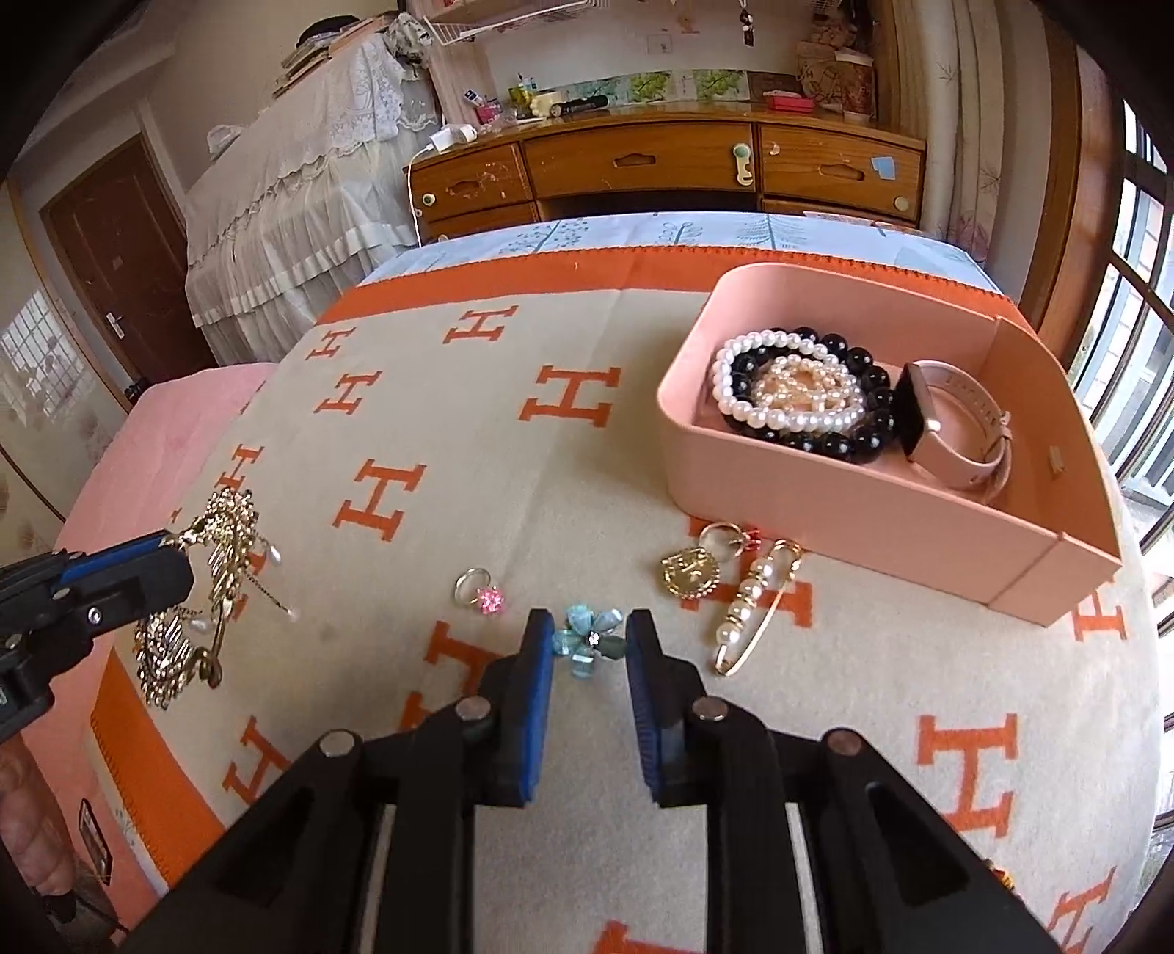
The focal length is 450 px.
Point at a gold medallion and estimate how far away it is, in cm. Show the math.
Location: (690, 574)
Endpoints: (664, 584), (718, 563)
Apparent span = √((718 - 664)² + (584 - 563)²) = 58 px
Real span ≈ 2.0 cm
Distance from the camera = focal length × real span / apparent span = 450 × 2.0 / 58 = 15.5 cm
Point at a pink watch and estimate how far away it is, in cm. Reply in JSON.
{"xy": [919, 428], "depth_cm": 14.3}
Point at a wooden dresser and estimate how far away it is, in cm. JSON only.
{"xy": [748, 157], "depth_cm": 63.1}
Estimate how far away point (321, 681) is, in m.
0.15
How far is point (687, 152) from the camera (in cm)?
66.8
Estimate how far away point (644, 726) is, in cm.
8.1
